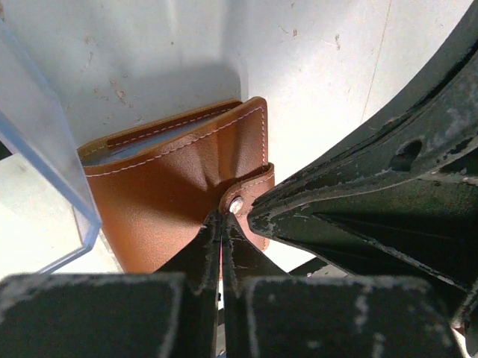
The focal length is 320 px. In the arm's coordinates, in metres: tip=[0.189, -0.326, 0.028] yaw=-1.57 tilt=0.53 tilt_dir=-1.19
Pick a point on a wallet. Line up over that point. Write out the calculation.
Wallet: at (180, 167)
Where the gripper would land: (203, 195)
Offset right in the picture ≈ -0.016 m
Offset up in the picture ≈ 0.035 m
Picture right, in the arm's axes = (cos(yaw), sin(yaw)) = (cos(-1.57), sin(-1.57)) = (0.001, -1.000)
Picture up, in the arm's axes = (-sin(yaw), cos(yaw)) = (1.000, 0.001)
Move = offset right × picture right + offset up × picture up = -0.016 × (0.001, -1.000) + 0.035 × (1.000, 0.001) = (0.035, 0.016) m
New position = tip + move = (0.189, -0.326) + (0.035, 0.016) = (0.224, -0.310) m
Length of the move = √(0.035² + 0.016²) = 0.038 m
Already lined up (within 0.02 m)? 0.038 ≥ 0.02, so no
